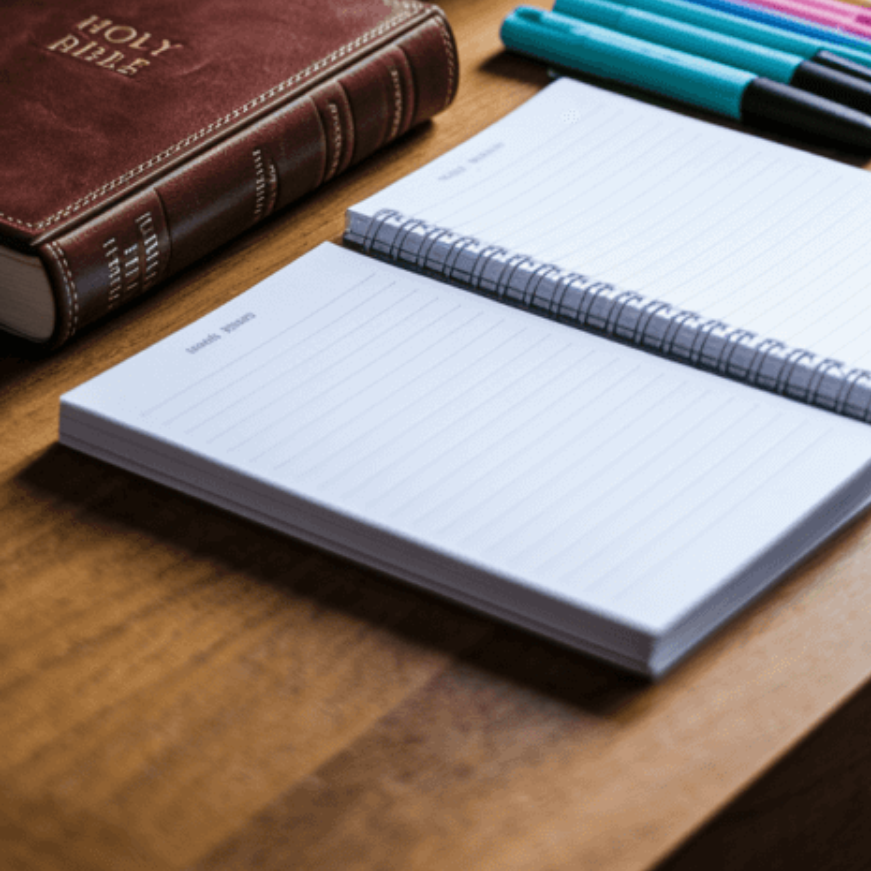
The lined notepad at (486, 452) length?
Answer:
Roughly 188 mm.
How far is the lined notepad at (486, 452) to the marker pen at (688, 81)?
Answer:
Roughly 177 mm.
